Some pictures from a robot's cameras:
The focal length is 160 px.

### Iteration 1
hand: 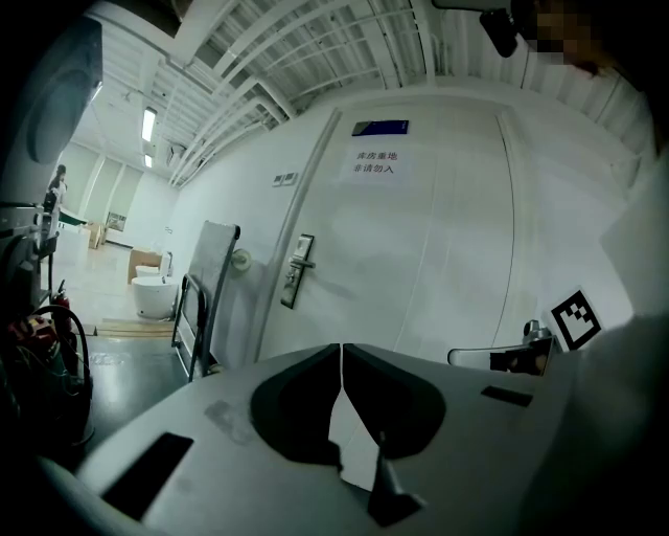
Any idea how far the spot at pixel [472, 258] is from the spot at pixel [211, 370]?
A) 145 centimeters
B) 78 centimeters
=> A
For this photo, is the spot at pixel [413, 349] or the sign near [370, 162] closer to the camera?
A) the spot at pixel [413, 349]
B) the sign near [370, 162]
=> A
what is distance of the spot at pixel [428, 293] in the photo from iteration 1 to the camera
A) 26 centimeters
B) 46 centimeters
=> B
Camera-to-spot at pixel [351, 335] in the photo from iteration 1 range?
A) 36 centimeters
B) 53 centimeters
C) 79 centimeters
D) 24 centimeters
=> B

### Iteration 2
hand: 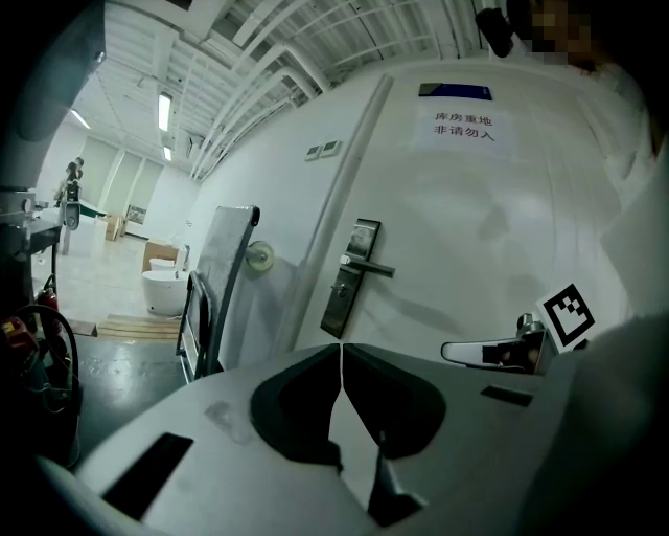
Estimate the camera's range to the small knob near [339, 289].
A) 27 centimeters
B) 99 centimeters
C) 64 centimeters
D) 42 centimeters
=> D
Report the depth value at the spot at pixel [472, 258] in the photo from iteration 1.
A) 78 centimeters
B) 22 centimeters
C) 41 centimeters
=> C
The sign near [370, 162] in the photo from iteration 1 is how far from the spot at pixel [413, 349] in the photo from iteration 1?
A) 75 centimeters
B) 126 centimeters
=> A
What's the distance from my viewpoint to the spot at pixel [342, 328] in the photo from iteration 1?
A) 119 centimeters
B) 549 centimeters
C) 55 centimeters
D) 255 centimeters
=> C
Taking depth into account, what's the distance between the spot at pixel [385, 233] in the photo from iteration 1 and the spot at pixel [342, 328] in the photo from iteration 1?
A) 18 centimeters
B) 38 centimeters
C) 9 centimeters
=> B
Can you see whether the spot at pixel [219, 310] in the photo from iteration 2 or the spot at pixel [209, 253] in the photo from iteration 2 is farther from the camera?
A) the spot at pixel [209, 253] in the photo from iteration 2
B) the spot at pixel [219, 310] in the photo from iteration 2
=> A
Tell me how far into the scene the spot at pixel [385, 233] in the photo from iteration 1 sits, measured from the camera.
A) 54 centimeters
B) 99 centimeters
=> A
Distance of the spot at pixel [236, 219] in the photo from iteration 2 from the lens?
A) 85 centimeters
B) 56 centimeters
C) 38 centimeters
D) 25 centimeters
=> B
